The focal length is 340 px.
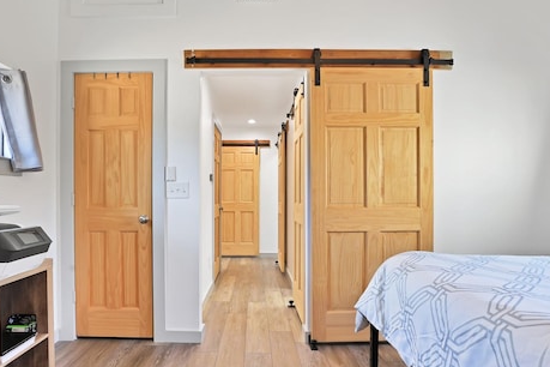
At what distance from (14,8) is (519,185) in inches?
147

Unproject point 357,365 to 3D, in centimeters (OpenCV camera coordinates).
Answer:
(53, 117, 219)

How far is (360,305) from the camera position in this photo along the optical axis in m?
1.89

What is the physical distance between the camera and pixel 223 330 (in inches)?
107

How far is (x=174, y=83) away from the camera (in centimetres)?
256

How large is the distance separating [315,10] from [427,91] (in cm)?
102

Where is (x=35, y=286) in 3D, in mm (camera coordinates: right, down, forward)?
(-1210, 517, 1630)

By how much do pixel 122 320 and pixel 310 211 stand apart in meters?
1.65

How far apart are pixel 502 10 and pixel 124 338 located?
12.4 feet

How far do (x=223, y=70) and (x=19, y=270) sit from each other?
1876 mm

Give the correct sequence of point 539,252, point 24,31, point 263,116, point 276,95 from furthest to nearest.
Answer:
point 263,116 → point 276,95 → point 539,252 → point 24,31

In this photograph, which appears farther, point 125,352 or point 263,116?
point 263,116

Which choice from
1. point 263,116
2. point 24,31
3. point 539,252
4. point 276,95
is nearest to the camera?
point 24,31

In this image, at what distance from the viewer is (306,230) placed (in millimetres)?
2638

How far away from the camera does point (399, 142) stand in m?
2.62

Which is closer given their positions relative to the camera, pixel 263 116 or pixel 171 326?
pixel 171 326

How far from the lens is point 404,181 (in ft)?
8.58

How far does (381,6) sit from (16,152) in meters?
2.73

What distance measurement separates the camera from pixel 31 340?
152 cm

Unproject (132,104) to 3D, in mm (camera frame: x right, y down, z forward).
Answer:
(-1083, -589, 2566)

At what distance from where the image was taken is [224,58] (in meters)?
2.57

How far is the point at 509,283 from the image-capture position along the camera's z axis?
1279 mm
